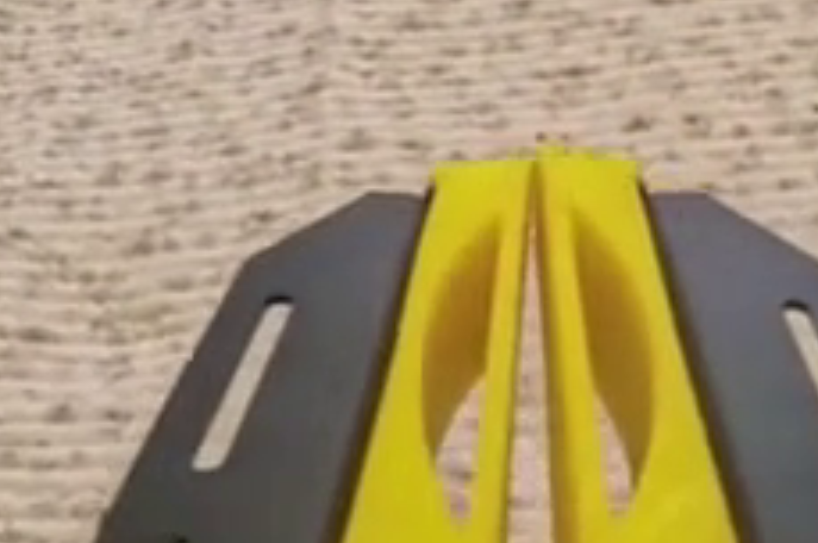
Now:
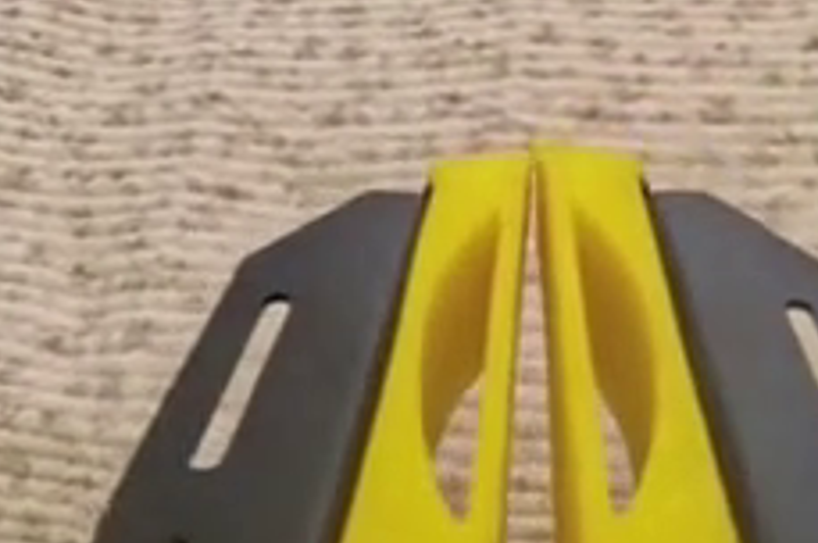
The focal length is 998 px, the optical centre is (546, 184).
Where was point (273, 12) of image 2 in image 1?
[73, 139]
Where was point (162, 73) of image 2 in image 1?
out of view
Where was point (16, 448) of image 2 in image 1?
out of view
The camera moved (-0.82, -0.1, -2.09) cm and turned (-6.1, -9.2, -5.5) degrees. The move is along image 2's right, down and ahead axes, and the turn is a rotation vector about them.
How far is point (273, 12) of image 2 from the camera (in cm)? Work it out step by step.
In image 1: (73, 139)
Lens distortion: too large to triangulate
Depth: about 48.5 cm
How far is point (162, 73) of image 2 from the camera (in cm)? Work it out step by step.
In image 1: out of view, so can't triangulate
Depth: about 47.1 cm
